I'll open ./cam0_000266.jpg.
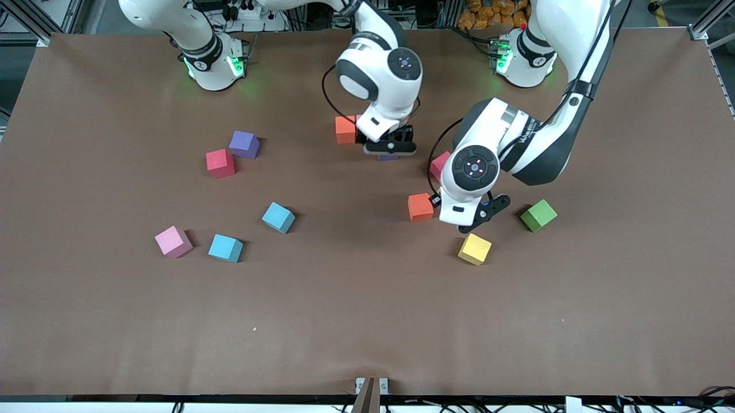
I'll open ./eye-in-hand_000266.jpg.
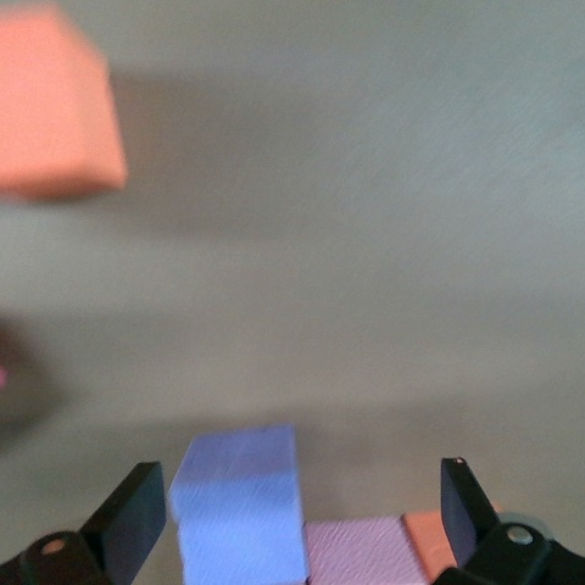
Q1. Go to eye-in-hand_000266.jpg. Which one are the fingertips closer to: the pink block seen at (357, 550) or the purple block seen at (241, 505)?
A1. The purple block

